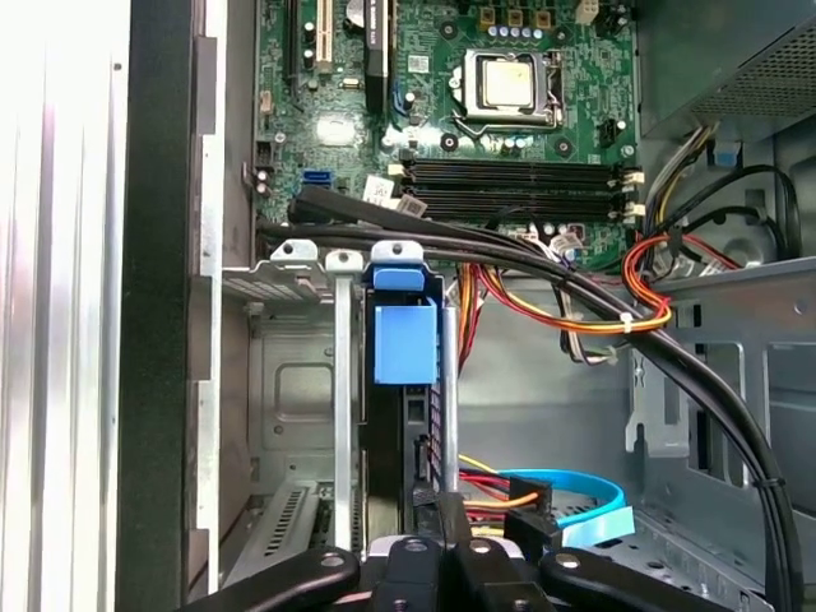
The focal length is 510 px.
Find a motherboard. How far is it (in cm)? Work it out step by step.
Pixel: (486, 109)
Endpoints: (256, 133), (635, 133)
Span in the image = 635 - 256 = 379 px
Physical span ≈ 24.5 cm
Distance from the camera = focal length * physical span / span in the image = 510 * 24.5 / 379 = 33.0 cm
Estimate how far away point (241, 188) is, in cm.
28.0
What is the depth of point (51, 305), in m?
0.309
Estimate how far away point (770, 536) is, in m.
0.196
